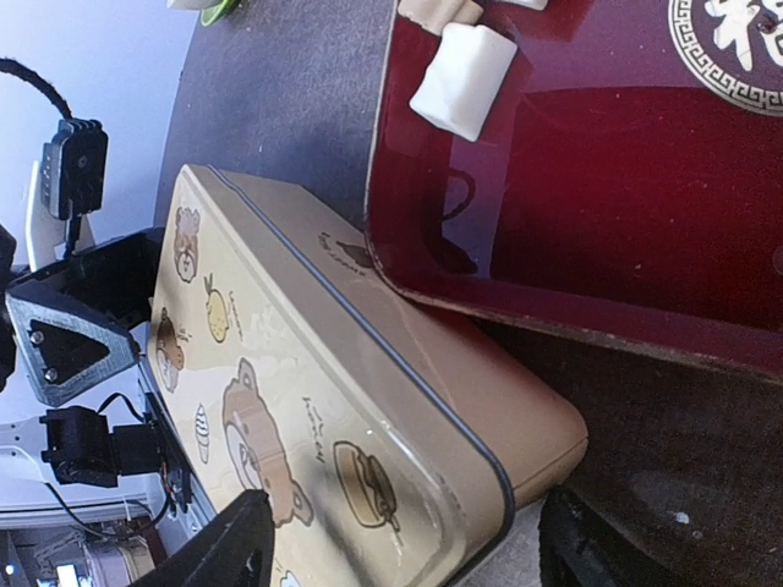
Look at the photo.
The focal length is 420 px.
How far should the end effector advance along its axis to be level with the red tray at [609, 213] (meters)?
0.033
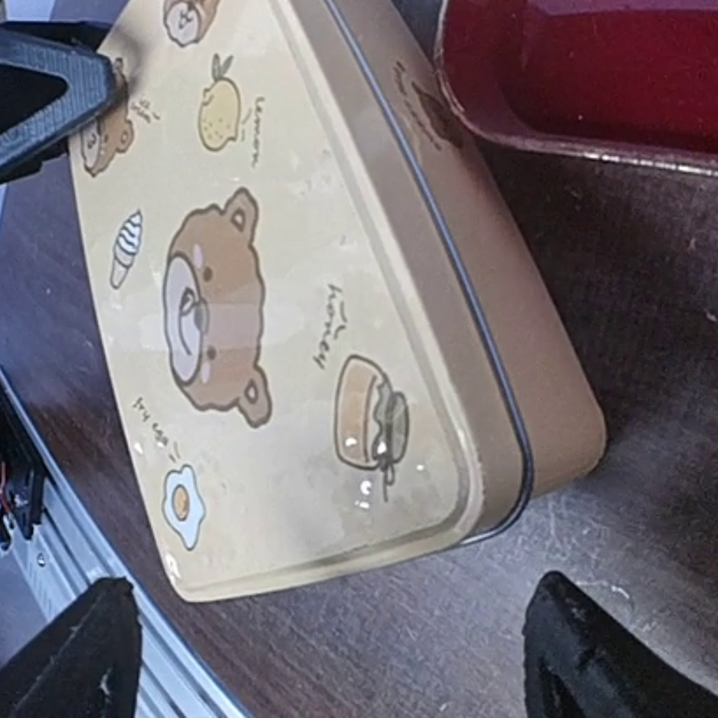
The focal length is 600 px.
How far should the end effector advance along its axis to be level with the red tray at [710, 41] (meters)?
0.059
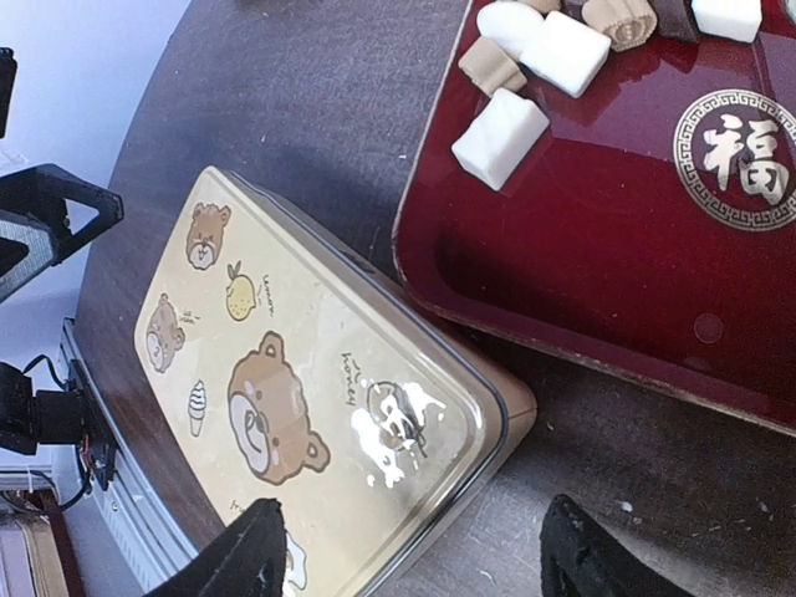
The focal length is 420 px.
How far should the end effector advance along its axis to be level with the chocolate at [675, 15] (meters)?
0.076
